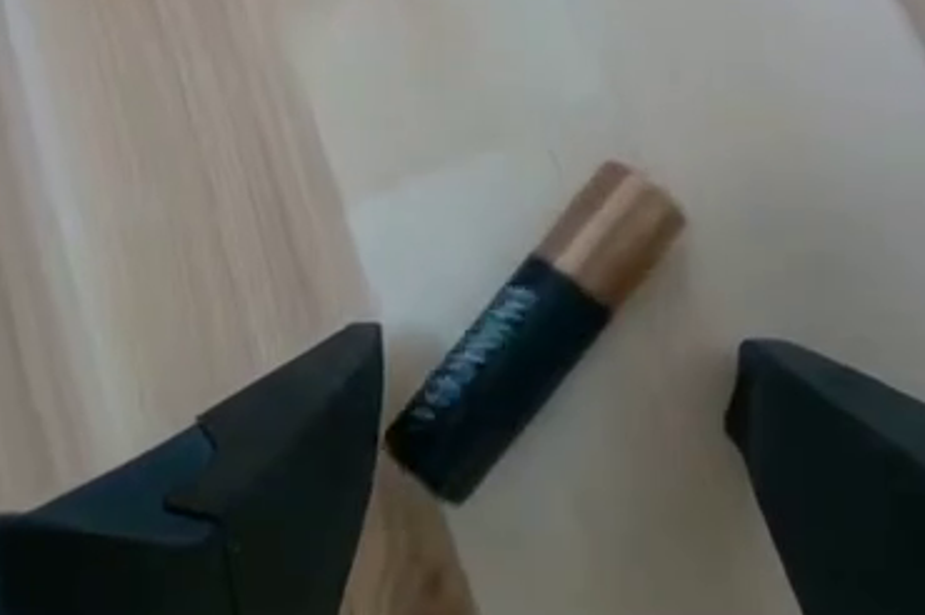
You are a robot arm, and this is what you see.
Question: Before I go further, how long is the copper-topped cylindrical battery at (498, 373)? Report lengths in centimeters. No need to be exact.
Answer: 5

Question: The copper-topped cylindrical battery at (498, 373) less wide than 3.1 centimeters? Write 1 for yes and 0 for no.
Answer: 1

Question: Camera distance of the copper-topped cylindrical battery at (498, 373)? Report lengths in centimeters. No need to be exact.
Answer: 10

